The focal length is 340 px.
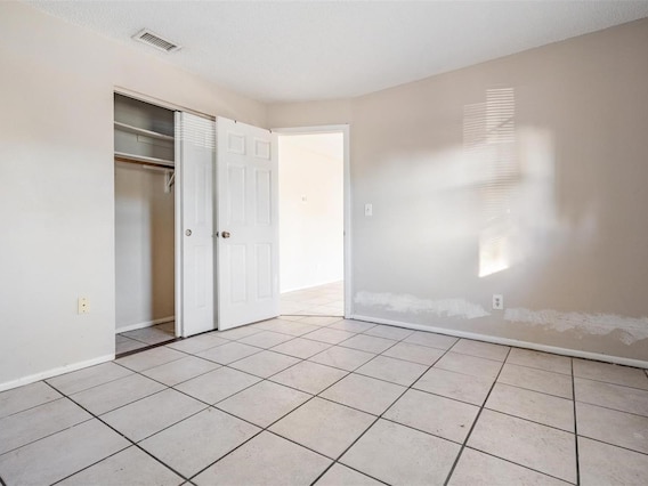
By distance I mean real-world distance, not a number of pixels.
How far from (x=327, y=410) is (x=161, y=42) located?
2.79m

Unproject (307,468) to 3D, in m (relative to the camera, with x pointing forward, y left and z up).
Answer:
(1.32, 0.06, -0.88)

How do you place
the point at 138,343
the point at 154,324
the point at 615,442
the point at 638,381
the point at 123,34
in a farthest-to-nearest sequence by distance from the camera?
the point at 154,324
the point at 138,343
the point at 123,34
the point at 638,381
the point at 615,442

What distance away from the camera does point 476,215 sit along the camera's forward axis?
2.89 metres

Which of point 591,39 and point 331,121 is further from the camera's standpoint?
point 331,121

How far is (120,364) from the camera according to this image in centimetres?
243

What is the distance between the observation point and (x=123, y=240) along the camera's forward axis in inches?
130

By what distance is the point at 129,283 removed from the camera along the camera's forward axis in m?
3.33

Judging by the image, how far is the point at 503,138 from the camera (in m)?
2.74

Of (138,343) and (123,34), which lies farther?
(138,343)

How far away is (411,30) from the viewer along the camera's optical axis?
7.90 ft

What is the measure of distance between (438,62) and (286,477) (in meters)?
3.10

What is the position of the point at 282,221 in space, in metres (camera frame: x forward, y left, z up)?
(5.49, 0.67, 0.34)

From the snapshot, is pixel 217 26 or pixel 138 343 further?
pixel 138 343

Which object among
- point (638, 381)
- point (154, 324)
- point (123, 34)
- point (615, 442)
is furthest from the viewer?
point (154, 324)

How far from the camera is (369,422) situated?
1.64 m

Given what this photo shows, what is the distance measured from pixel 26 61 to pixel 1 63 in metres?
0.13

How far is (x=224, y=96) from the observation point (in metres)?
3.39

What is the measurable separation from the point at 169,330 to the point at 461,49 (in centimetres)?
358

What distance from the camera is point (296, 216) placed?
578 centimetres

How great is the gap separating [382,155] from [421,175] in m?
0.47

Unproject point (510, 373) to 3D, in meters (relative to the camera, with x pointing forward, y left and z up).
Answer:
(2.21, -1.22, -0.86)

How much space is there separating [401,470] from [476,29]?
273 centimetres
